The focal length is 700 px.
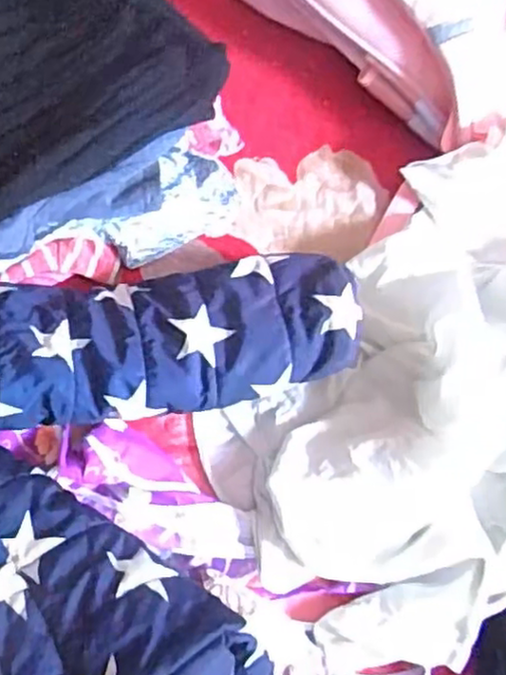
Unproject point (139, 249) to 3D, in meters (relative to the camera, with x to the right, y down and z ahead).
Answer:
(-0.124, -0.089, 0.730)

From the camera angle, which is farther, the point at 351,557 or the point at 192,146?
the point at 192,146

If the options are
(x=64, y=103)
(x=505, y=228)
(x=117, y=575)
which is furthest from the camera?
(x=505, y=228)

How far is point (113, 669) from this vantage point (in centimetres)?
42.6

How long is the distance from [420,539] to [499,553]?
69mm

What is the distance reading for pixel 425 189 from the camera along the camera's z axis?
2.629 ft

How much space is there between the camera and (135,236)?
726 millimetres

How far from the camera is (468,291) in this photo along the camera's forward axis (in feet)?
2.363

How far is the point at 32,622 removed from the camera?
445 millimetres

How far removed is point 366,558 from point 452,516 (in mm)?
77

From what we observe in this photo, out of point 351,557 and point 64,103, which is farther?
point 64,103

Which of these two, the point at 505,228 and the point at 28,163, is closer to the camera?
the point at 28,163

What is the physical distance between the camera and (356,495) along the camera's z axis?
2.073 feet

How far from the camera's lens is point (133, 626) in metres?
0.446

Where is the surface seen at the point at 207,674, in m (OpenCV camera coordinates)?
(-0.031, 0.221, 0.437)

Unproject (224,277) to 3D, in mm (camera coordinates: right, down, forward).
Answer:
(-33, -52, 663)

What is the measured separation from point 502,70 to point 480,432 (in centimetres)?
37.3

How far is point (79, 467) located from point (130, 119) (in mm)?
344

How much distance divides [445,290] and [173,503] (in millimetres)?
328

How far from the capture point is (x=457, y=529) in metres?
0.612

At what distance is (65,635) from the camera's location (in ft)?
1.449

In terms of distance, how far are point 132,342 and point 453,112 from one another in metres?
0.423

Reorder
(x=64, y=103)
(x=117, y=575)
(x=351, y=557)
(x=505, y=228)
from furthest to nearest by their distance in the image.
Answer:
(x=505, y=228) → (x=64, y=103) → (x=351, y=557) → (x=117, y=575)
